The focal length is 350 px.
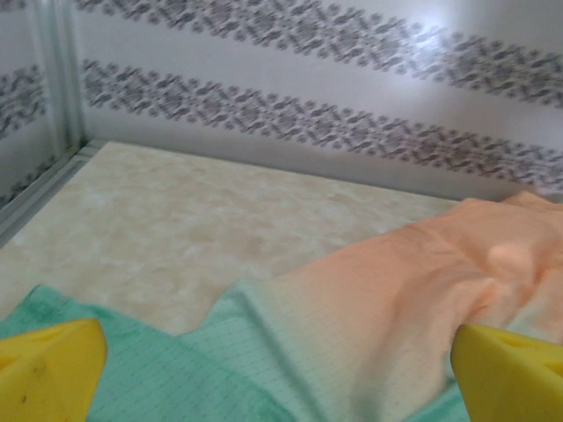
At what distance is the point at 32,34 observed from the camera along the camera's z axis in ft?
1.448

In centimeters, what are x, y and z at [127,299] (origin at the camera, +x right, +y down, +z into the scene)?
(-13.2, 7.6, 30.6)

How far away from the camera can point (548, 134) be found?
0.558 meters

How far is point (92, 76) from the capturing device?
1.672 feet

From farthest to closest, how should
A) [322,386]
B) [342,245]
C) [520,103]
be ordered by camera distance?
[520,103], [342,245], [322,386]

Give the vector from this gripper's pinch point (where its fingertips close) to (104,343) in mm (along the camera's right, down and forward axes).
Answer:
(-50, 3, 4)

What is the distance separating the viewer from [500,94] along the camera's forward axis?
523mm

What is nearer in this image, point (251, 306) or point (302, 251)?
point (251, 306)

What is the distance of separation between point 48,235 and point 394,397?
13.79 inches

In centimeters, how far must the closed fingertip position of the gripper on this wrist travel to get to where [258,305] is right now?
21.8

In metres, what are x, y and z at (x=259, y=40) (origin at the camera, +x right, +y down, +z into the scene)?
(-0.022, -0.244, 0.484)

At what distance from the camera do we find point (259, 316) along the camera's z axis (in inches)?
11.81

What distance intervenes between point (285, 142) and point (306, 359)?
376mm

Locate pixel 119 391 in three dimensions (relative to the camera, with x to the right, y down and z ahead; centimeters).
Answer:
(-10.0, 11.4, 21.9)

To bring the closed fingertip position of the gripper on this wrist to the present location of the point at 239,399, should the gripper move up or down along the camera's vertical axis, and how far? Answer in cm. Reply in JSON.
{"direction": "down", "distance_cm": 9.3}

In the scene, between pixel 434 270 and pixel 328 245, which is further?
pixel 328 245

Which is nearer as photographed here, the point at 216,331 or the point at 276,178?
the point at 216,331

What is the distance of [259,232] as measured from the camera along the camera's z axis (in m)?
0.418

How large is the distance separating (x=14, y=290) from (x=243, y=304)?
0.641 ft

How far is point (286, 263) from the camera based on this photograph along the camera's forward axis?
38.2cm

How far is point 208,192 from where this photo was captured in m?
0.469

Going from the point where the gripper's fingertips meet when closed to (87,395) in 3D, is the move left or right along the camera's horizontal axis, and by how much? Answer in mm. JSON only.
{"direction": "left", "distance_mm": 49}

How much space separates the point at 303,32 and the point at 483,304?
0.403 meters

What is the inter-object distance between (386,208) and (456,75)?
0.222 meters

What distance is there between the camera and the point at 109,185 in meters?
0.441

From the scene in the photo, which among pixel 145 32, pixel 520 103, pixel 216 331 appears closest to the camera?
pixel 216 331

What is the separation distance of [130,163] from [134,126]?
9.2cm
